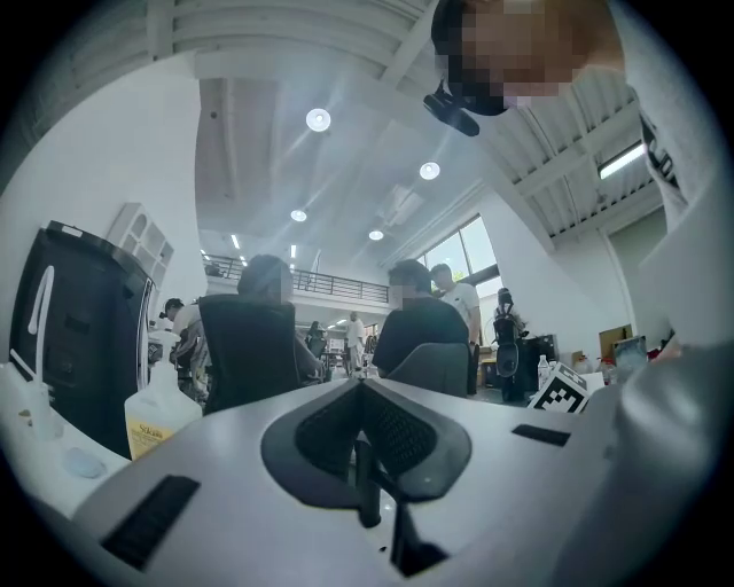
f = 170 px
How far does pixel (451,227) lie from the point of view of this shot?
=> about 16 feet
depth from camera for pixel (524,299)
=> about 9 feet
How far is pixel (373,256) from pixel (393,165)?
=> about 12 feet
